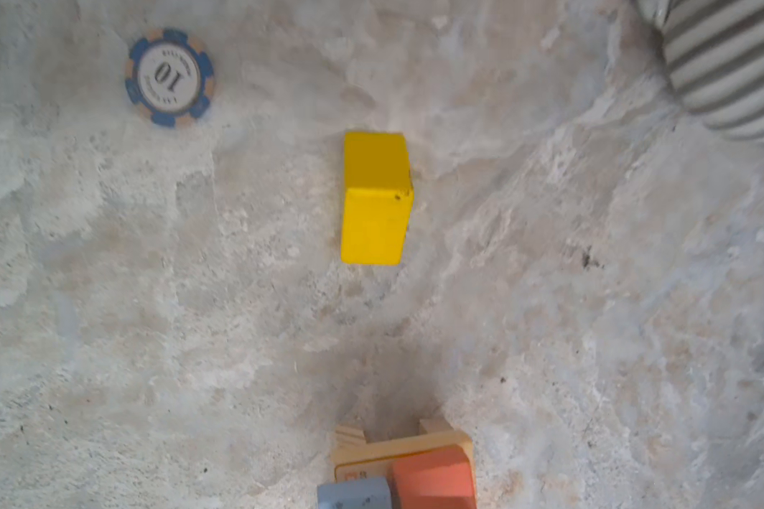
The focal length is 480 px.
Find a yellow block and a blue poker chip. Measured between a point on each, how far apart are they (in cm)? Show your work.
Yellow block: pixel (379, 196), depth ≈ 20.7 cm
Blue poker chip: pixel (169, 76), depth ≈ 22.0 cm
Difference in the image plane ≈ 11.0 cm
Depth difference = 22.0 - 20.7 = 1.3 cm
Distance = √(difference in the image plane² + depth difference²) = √(11.0² + 1.3²) = 11.1 cm
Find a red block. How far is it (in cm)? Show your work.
Pixel: (436, 492)
Opposite edges: (397, 495), (474, 483)
Span in pixels = √((474 - 397)² + (495 - 483)²) = 78 px
Real span ≈ 3.1 cm
Depth = focal length × real span / span in pixels = 480 × 3.1 / 78 = 19.1 cm
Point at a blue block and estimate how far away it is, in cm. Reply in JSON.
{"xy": [355, 504], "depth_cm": 18.8}
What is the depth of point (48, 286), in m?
0.230
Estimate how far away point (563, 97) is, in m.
0.235
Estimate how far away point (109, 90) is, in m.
0.222
